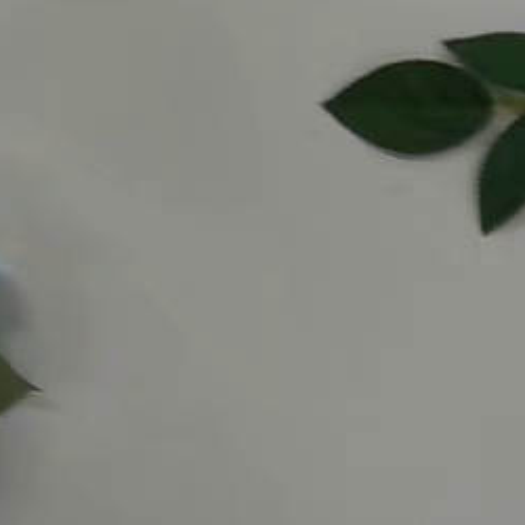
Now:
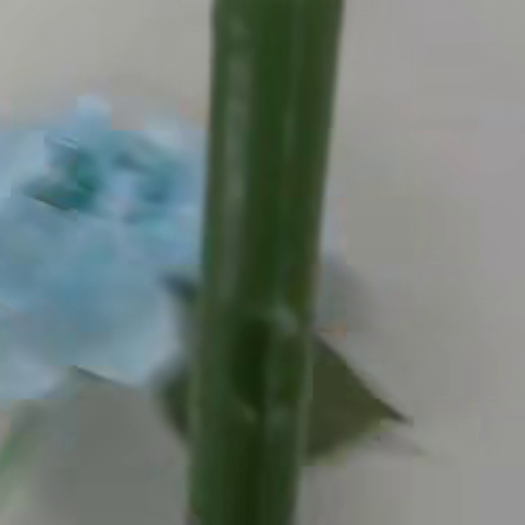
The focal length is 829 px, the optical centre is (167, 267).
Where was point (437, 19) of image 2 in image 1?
[83, 112]
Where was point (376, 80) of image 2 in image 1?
[42, 152]
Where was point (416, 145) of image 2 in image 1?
[64, 203]
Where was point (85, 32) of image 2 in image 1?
out of view
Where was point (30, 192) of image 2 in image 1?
out of view
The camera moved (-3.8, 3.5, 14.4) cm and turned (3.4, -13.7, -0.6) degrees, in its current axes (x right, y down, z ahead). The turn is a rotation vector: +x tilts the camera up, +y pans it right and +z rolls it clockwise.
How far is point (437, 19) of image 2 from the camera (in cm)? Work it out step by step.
Same point in image 1: (83, 112)
Lens distortion: small
Corrected for the turn = (83, 112) rotated by (-3.4, 13.7, 0.6) degrees = (284, 162)
Shift in x = 284 − 437 = -153 px
Pixels from centre = 284 − 167 = 117 px
Depth = (focal length × move right − pixels from centre × move ahead) / shift = (829 × (-3.8) − 117 × 14.4) / (-153) = (-3150.2 − 1684.8) / (-153) = -4835 / (-153) = 31.6 cm
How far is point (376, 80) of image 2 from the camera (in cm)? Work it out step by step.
Same point in image 1: (42, 152)
Lens distortion: small
Corrected for the turn = (42, 152) rotated by (-3.4, 13.7, 0.6) degrees = (243, 202)
Shift in x = 243 − 376 = -133 px
Pixels from centre = 243 − 167 = 76 px
Depth = (focal length × move right − pixels from centre × move ahead) / shift = (829 × (-3.8) − 76 × 14.4) / (-133) = (-3150.2 − 1094.4) / (-133) = -4244.6 / (-133) = 31.9 cm
